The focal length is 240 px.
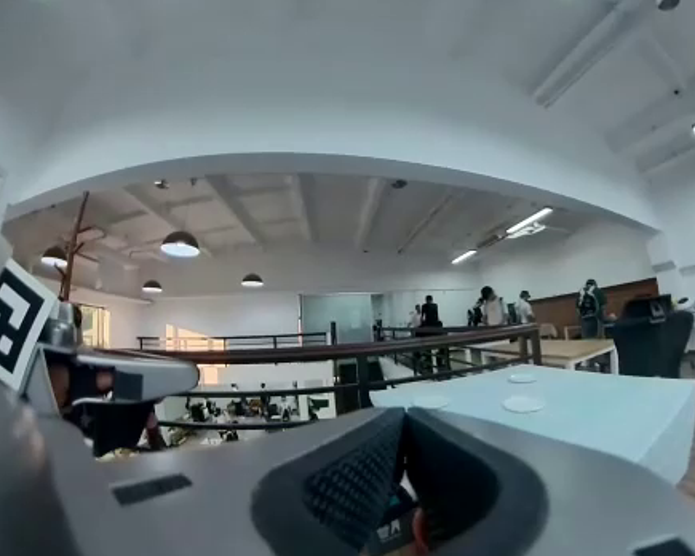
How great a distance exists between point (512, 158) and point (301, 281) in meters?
6.004

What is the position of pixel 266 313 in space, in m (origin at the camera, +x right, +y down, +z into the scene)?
(-2.336, 0.999, 6.891)

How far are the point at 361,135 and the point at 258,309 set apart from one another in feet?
20.552

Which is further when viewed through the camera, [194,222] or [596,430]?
[194,222]

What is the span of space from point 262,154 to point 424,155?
1063mm

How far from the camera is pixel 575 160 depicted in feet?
5.697

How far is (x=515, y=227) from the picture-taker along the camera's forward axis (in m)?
4.138

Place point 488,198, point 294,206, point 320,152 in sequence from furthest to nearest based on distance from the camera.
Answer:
point 294,206 → point 488,198 → point 320,152

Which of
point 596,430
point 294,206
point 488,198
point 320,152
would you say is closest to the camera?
point 596,430

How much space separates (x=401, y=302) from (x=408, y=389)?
18.482 ft

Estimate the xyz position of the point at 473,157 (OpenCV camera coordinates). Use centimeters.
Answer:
(92.3, -95.0, 156.7)

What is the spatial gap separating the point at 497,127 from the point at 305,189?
3640mm

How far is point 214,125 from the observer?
147.1 cm

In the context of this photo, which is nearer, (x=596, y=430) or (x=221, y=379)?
(x=596, y=430)

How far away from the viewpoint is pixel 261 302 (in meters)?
6.940

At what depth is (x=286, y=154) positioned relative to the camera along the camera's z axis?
4.782ft

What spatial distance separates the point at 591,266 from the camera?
335.8cm

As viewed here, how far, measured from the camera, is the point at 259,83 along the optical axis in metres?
1.578

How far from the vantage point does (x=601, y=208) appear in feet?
5.392

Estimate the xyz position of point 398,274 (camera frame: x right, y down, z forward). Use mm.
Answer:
(1504, -125, 7016)

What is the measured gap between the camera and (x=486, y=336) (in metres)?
1.332

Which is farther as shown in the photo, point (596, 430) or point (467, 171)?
point (467, 171)

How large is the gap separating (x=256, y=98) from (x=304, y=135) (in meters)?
0.541
